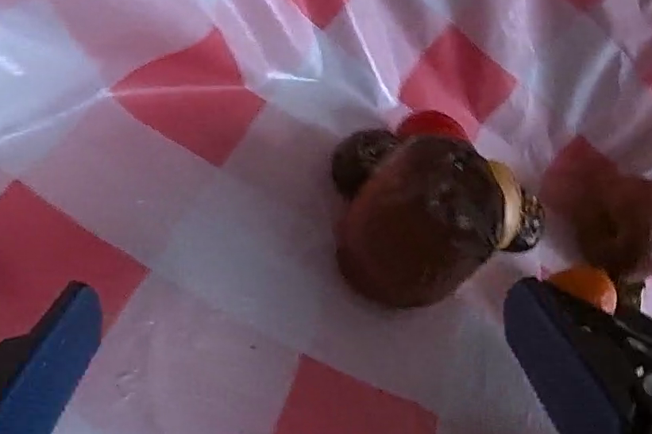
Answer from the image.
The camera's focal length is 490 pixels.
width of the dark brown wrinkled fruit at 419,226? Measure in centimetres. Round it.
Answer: 6 centimetres
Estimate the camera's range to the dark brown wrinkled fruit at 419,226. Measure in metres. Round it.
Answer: It's about 0.15 metres away.
